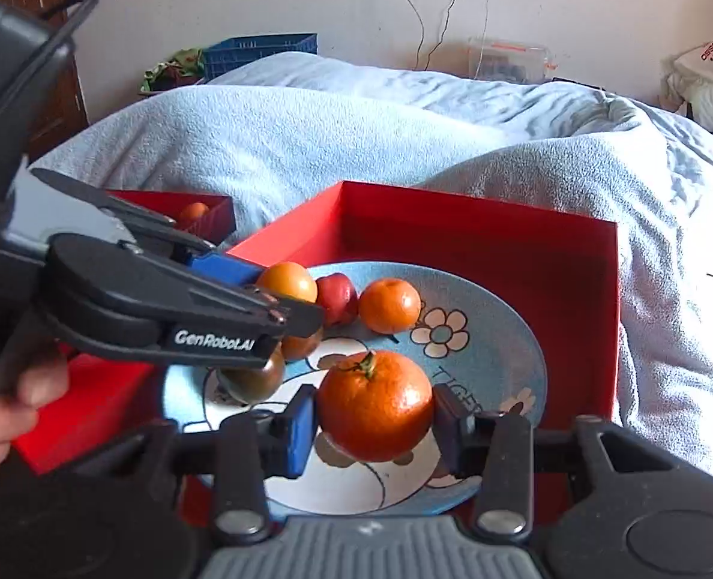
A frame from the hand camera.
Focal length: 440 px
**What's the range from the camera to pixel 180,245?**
About 20.5 centimeters

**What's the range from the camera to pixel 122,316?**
About 10.5 centimeters

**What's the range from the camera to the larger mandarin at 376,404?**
About 12.2 centimeters

